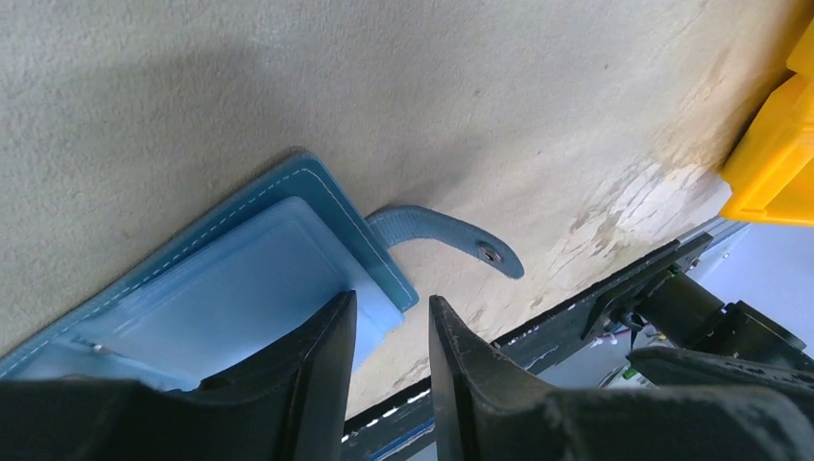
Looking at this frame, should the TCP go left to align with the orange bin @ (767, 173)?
No
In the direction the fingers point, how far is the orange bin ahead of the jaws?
14.5 centimetres
